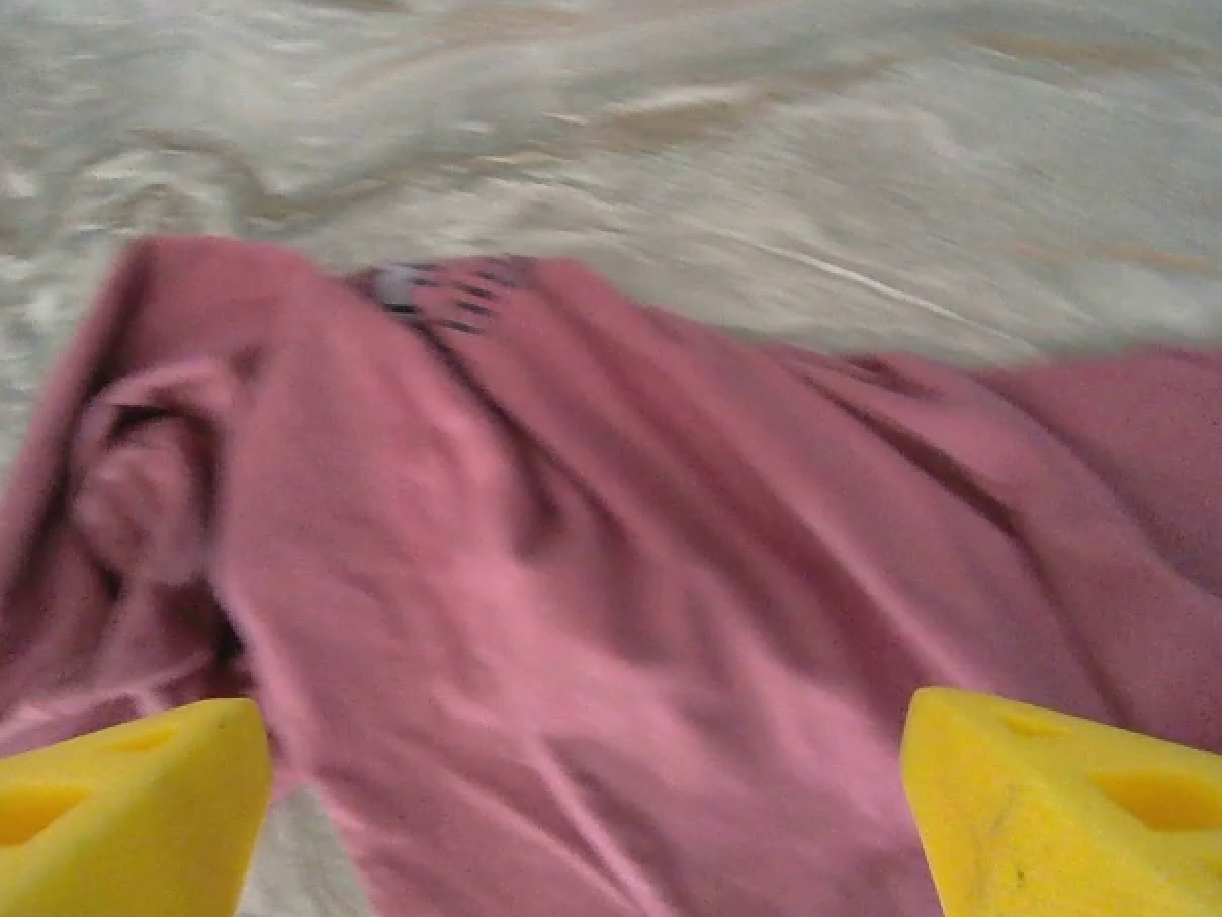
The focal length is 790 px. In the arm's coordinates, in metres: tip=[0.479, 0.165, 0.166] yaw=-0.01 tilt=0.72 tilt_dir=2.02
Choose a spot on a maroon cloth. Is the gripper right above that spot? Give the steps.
Maroon cloth: pixel (581, 579)
Spot straight below the gripper: (746, 655)
Gap right in the image ~ -0.038 m
Gap up in the image ~ 0.019 m
Image right, in the arm's axes = (cos(yaw), sin(yaw)) = (cos(-0.01), sin(-0.01)) = (1.000, -0.010)
Image up, in the arm's axes = (-sin(yaw), cos(yaw)) = (0.010, 1.000)
Move = gap right * image right + gap up * image up = -0.038 * (1.000, -0.010) + 0.019 * (0.010, 1.000) = (-0.038, 0.019) m
New position = tip + move = (0.479, 0.165) + (-0.038, 0.019) = (0.441, 0.184) m
Length of the move = sqrt((-0.038)**2 + 0.019**2) = 0.042 m
Lined up (within 0.02 m)? 0.042 >= 0.02, so no
